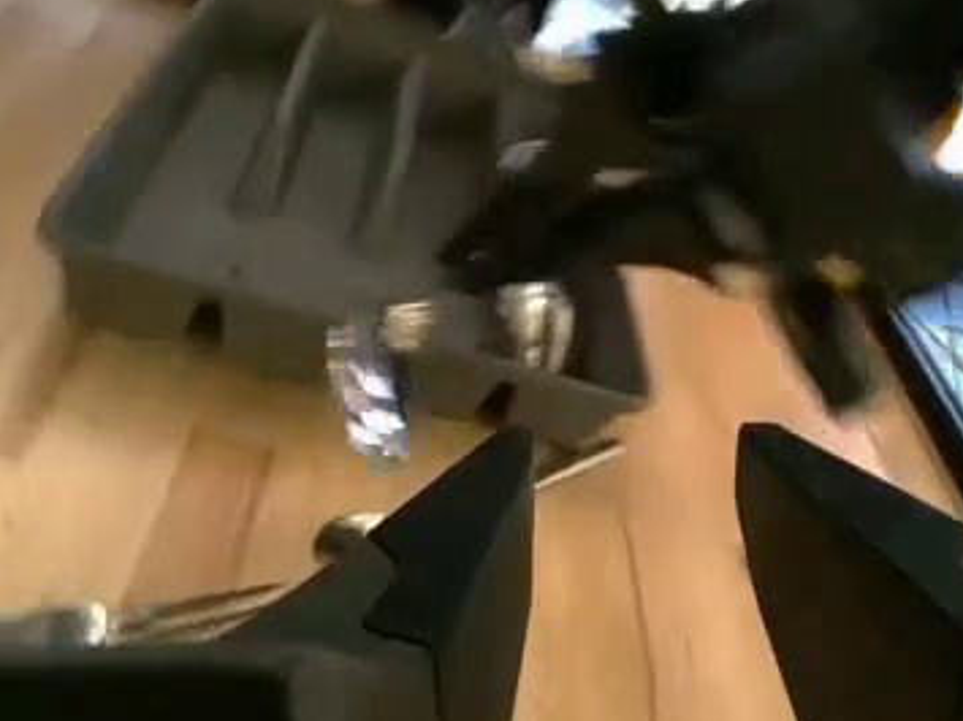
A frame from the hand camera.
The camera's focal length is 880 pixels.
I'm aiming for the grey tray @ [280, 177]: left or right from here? Left.
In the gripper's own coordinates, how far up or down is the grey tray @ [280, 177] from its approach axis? 1.5 inches down.
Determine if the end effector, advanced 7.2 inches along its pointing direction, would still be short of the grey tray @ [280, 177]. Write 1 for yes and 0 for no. 1
